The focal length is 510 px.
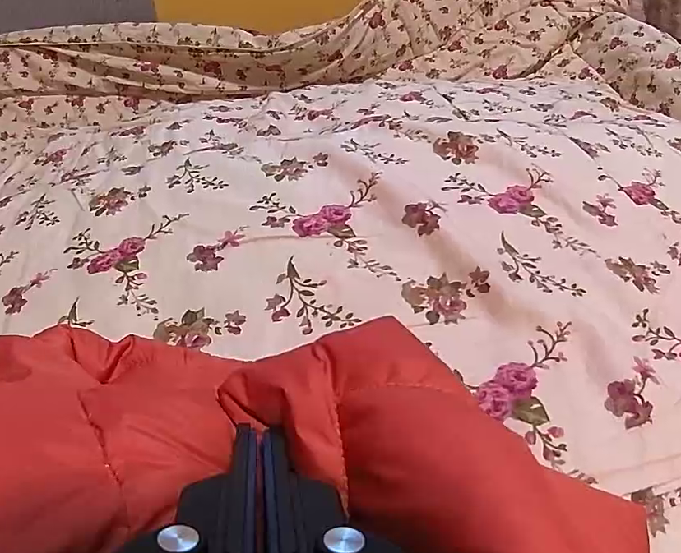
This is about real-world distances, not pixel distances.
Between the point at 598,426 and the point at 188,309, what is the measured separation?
0.162 meters

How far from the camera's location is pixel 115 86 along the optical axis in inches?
29.65

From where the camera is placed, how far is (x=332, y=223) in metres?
0.239

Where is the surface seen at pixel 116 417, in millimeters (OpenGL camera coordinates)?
(-58, -37, -120)

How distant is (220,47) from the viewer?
709 mm

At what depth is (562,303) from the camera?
190 mm

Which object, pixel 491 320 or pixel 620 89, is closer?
pixel 491 320

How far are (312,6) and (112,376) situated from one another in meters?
0.789

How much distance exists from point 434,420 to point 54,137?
1.837 ft

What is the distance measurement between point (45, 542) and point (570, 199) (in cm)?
26.5

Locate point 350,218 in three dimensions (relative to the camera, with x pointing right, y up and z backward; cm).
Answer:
(0.5, 2.7, -24.0)

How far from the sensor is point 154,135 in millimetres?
449

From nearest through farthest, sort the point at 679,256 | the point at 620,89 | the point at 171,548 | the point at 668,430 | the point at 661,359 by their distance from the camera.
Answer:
the point at 171,548, the point at 668,430, the point at 661,359, the point at 679,256, the point at 620,89

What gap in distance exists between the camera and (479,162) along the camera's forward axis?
0.272 m

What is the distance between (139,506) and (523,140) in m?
0.287

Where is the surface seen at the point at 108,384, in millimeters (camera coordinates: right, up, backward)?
(-69, -32, -137)

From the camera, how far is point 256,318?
0.635 ft

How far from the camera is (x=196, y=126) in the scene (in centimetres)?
46.3

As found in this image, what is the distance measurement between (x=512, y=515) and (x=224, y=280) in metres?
0.156

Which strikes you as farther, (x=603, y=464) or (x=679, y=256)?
(x=679, y=256)

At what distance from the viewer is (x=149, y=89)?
75.7 centimetres

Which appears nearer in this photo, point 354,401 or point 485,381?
point 354,401

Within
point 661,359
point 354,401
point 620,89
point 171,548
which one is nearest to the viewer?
point 171,548
